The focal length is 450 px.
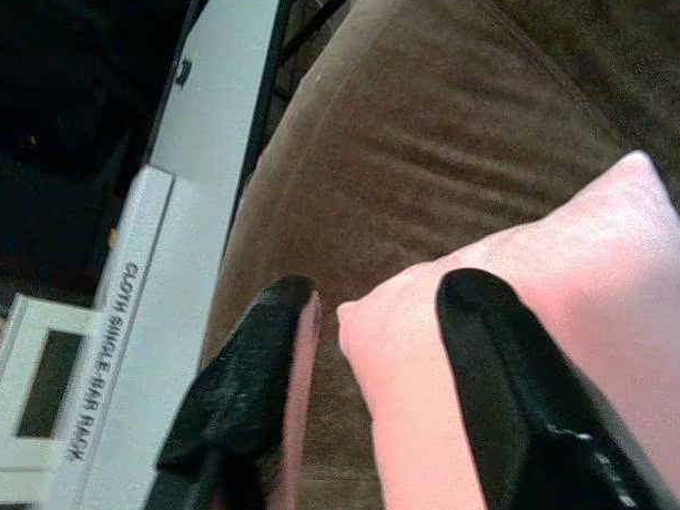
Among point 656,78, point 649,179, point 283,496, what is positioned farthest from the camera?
point 656,78

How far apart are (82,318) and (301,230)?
0.91 metres

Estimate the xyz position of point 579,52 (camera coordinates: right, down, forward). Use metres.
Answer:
(0.198, -0.168, 0.369)

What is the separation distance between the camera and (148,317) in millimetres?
747

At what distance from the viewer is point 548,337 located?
0.235 ft

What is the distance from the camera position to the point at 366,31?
42.0 cm

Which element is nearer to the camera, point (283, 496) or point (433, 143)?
point (283, 496)

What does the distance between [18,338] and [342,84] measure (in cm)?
99.4

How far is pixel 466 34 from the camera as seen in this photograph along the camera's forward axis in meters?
0.38

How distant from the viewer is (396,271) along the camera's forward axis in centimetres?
41.7

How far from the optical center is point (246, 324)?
76 mm

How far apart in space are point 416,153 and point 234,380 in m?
0.37

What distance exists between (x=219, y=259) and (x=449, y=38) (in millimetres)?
354

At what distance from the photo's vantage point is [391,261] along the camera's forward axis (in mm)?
418

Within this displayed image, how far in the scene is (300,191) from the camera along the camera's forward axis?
0.43 metres

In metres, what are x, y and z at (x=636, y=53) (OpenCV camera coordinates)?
(0.239, -0.162, 0.359)

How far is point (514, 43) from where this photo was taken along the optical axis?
37.7cm

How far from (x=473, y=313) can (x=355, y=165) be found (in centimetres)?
35.3

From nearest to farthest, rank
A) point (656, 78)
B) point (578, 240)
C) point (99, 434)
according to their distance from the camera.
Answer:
point (578, 240) → point (656, 78) → point (99, 434)

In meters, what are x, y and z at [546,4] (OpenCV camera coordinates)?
(0.166, -0.202, 0.359)

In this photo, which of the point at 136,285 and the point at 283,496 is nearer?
the point at 283,496

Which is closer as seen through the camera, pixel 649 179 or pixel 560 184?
pixel 649 179

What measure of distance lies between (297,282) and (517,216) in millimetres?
362
